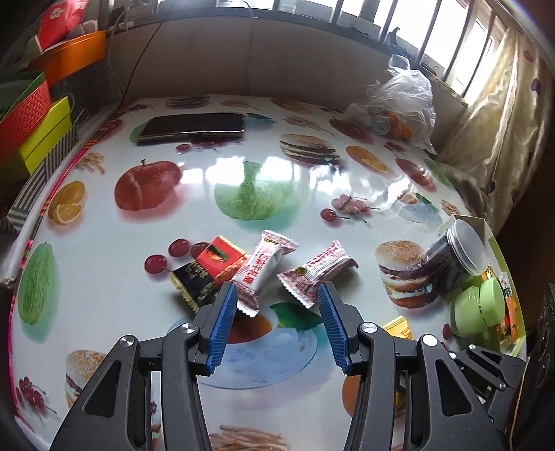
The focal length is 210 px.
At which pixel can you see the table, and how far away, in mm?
(194, 207), 195 mm

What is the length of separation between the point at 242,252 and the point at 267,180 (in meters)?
0.097

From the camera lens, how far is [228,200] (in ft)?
0.683

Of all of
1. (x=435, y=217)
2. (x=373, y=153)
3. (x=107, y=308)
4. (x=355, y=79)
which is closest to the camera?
(x=107, y=308)

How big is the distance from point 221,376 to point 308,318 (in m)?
0.078

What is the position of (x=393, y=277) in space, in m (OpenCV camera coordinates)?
(0.119, 0.044, 0.190)

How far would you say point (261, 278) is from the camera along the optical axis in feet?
0.480

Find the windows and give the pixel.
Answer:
(398,20)

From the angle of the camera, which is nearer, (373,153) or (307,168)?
(307,168)

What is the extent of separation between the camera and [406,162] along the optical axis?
359mm

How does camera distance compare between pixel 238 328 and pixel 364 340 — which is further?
pixel 238 328

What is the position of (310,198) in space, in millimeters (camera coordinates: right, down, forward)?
(38, -38, 231)

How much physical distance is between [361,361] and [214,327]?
0.060m

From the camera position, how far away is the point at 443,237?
190 mm

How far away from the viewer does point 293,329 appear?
0.482 feet

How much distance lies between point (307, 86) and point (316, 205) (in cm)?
38.3

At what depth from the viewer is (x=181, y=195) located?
202 millimetres

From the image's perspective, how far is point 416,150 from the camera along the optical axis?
1.376ft

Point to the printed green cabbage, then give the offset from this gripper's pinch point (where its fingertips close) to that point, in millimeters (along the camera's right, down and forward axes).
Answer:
(250, 194), offset (-26, -75, 88)

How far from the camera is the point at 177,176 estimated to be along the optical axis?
0.216 m
